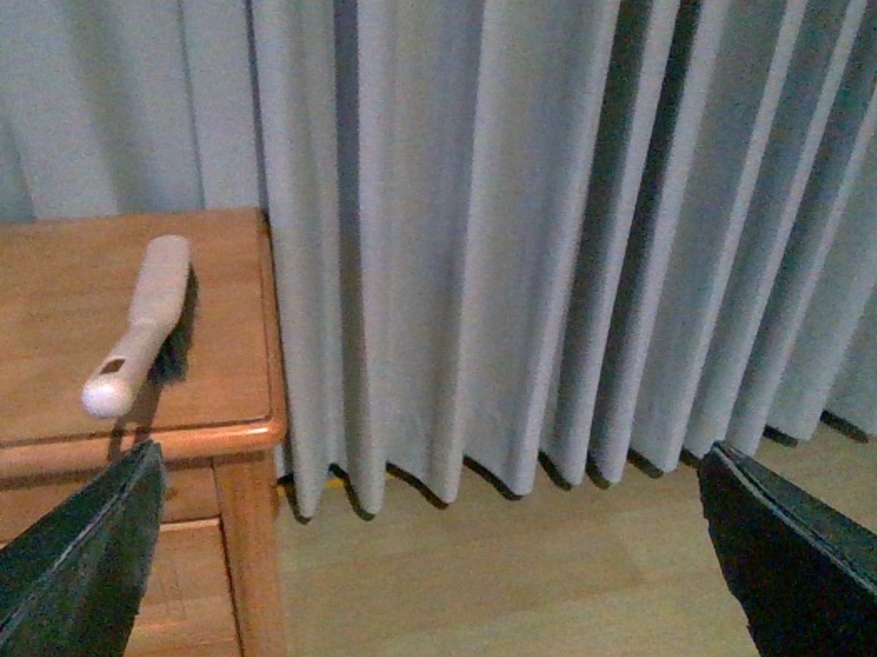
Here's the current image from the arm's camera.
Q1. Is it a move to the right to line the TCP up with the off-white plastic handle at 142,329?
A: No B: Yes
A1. A

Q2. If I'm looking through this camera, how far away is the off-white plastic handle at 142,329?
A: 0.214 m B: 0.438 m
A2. B

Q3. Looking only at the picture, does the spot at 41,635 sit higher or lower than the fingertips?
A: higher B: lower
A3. B

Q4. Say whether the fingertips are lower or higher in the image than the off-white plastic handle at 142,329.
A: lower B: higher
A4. A

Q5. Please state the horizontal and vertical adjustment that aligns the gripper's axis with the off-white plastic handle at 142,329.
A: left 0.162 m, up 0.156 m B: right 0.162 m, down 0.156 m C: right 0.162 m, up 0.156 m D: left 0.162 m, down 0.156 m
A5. D

